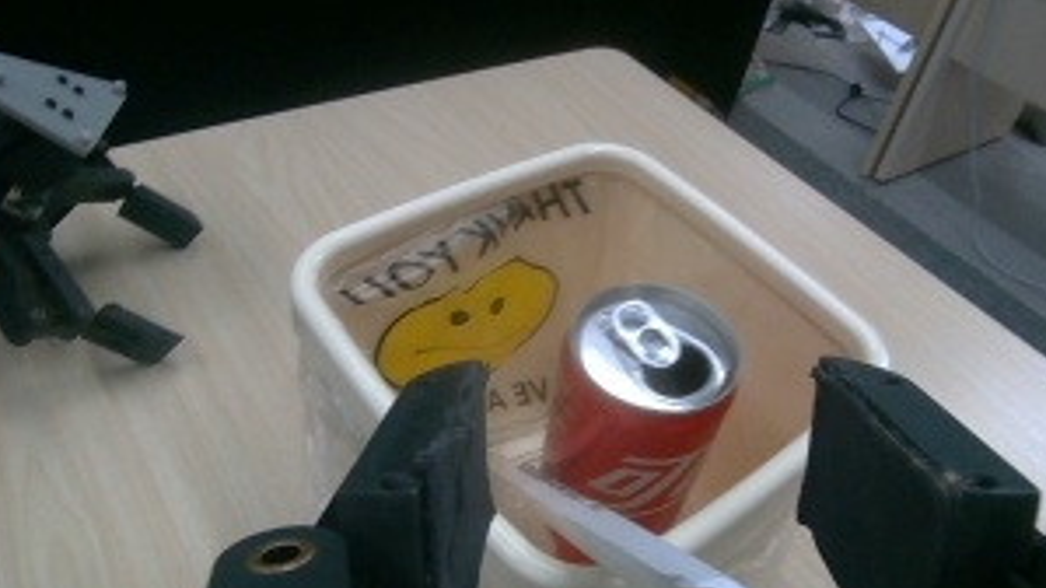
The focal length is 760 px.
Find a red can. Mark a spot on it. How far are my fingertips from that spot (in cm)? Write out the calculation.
Where the fingertips would meet: pixel (639, 419), depth ≈ 11.2 cm
Red can: pixel (648, 355), depth ≈ 23.3 cm
Forward = object depth − fingertip depth = 23.3 − 11.2 = 12.1 cm
Right of the fingertips ≈ 1.3 cm
Down from the fingertips ≈ -1.1 cm
Straight-line distance = √(forward² + right² + down²) = √(12.1² + 1.3² + (-1.1)²) = 12.2 cm
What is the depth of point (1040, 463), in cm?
42.9
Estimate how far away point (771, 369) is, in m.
0.30
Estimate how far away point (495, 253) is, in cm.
30.0
